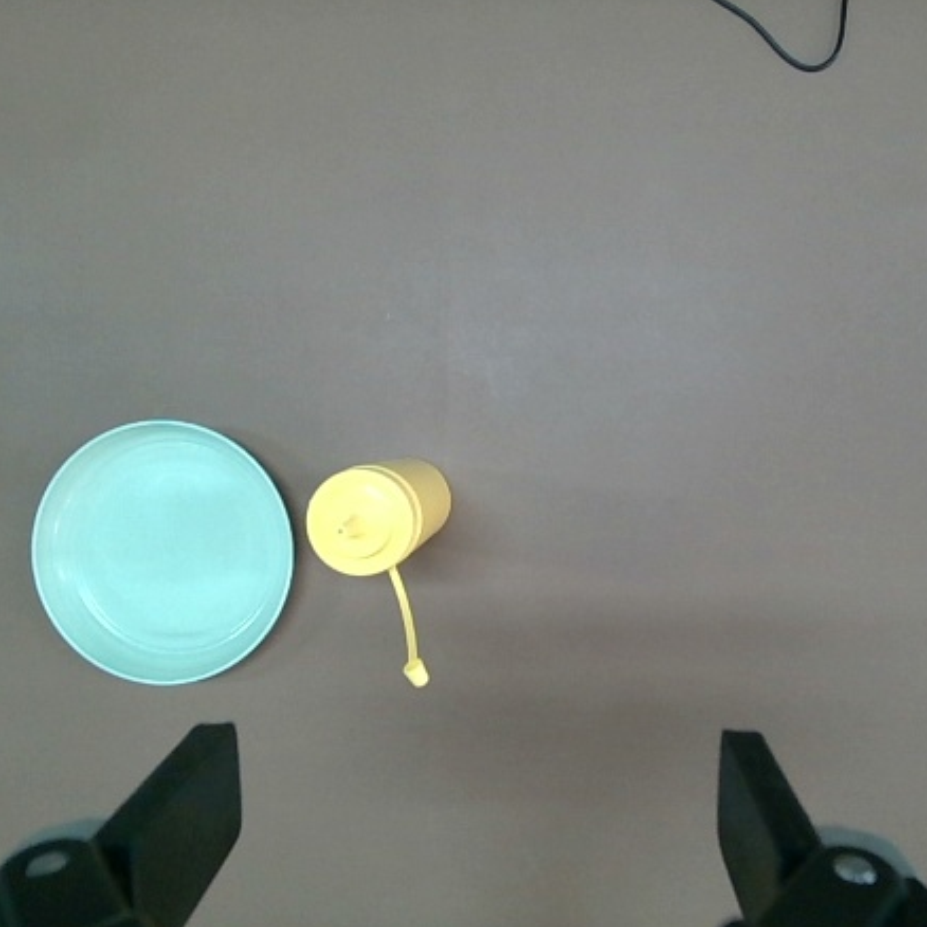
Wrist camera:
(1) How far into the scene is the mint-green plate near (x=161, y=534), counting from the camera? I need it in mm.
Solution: Estimated at 625 mm.
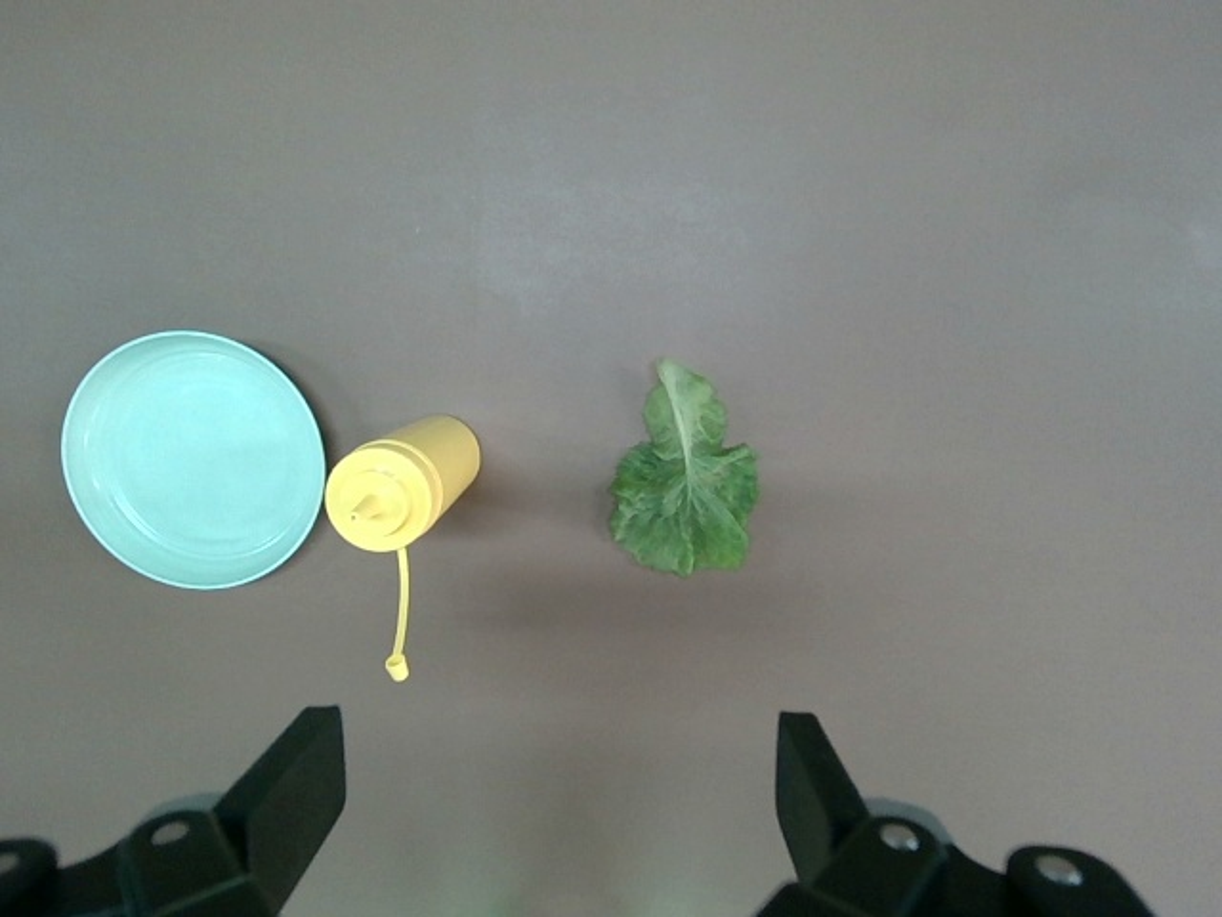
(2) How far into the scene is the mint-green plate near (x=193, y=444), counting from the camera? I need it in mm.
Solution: Estimated at 571 mm.
